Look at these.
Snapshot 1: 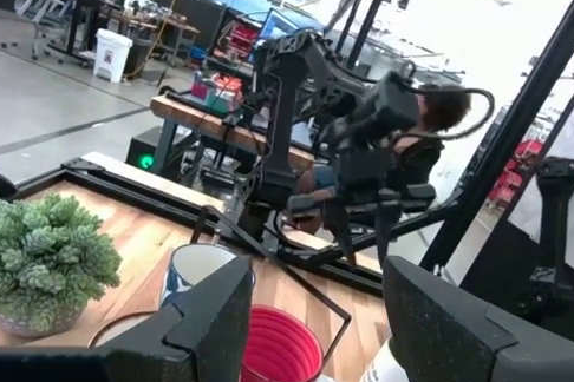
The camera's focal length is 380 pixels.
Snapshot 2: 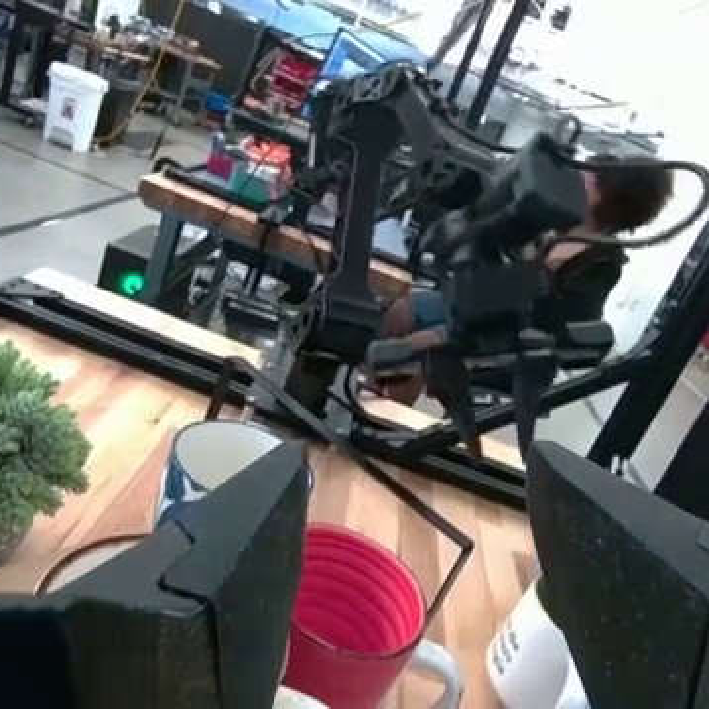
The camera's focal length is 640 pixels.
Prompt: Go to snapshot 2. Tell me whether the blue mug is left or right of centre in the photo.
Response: left

